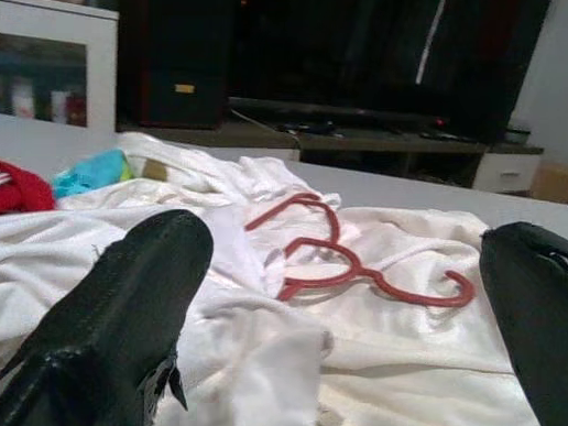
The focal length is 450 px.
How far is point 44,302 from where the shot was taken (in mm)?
203

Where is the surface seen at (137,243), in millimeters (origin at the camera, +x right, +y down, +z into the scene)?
(-26, 5, 81)

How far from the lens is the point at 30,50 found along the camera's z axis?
106.9 centimetres

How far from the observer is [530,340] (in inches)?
3.09

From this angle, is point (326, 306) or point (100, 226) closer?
point (100, 226)

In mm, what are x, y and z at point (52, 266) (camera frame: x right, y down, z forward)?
(-108, 25, 213)

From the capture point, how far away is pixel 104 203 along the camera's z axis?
0.420 m

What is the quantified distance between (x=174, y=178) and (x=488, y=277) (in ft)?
1.297

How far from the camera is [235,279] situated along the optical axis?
9.83 inches

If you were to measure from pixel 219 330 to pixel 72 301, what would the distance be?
157 mm

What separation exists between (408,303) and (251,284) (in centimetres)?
11.6

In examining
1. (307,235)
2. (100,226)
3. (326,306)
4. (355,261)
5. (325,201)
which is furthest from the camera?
(325,201)

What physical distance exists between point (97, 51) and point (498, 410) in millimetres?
1176

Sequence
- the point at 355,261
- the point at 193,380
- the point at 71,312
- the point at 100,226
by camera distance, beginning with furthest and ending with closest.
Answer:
the point at 355,261 → the point at 100,226 → the point at 193,380 → the point at 71,312

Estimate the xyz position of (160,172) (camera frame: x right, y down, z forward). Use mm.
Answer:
(-126, -42, 460)

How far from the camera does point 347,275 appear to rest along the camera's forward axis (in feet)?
1.093

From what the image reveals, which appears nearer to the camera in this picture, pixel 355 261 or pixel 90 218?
pixel 90 218

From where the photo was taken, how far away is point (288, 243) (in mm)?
390

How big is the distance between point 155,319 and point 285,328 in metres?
0.148

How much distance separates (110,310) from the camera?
65 mm

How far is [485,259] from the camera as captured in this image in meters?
0.098

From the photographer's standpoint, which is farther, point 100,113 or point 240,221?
point 100,113

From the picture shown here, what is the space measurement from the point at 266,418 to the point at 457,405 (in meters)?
0.100
